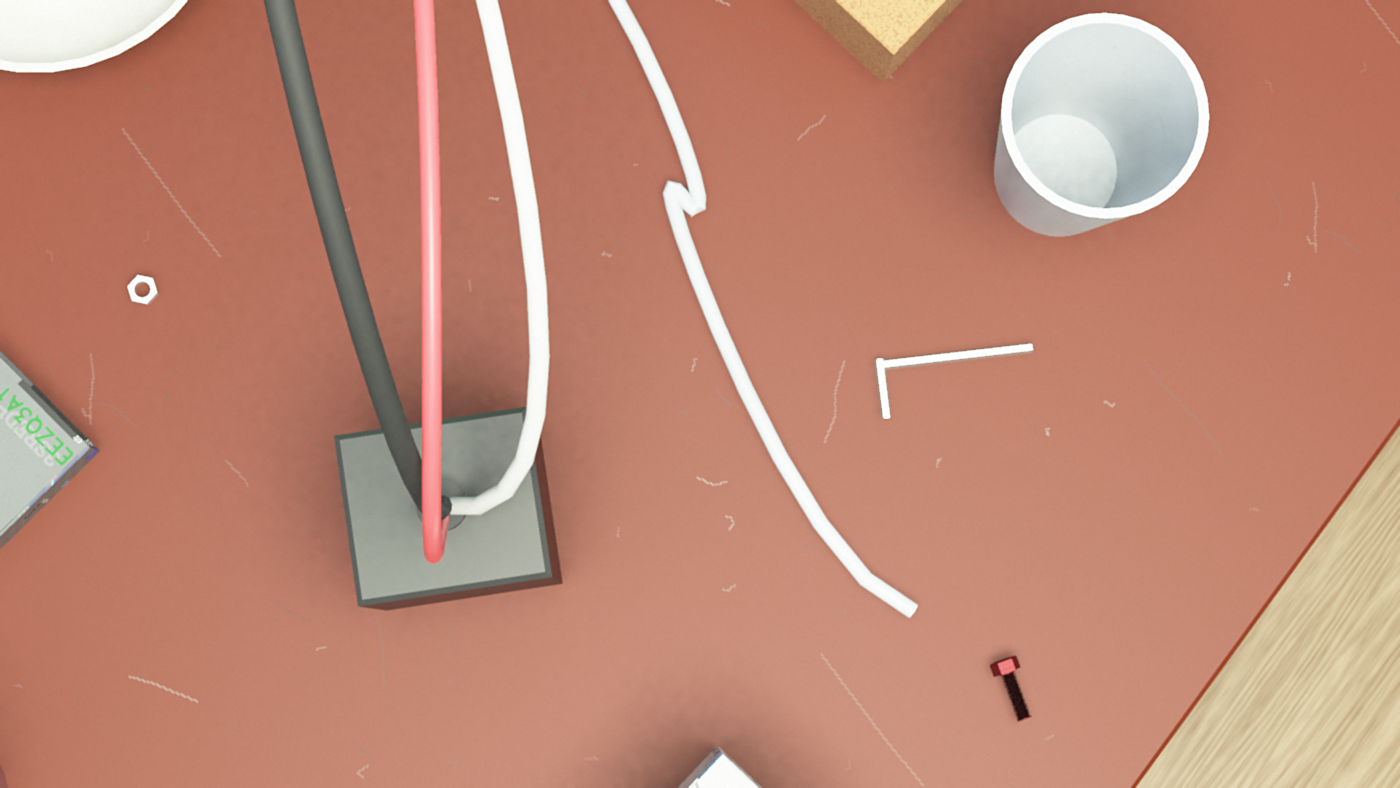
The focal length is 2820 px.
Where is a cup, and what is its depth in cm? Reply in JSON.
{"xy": [1097, 124], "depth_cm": 106.5}
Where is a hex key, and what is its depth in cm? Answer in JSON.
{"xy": [936, 359], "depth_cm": 106.0}
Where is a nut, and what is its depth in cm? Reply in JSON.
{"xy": [137, 283], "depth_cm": 105.9}
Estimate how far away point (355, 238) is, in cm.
106.5
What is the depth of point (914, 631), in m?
1.054
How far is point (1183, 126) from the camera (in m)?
0.977
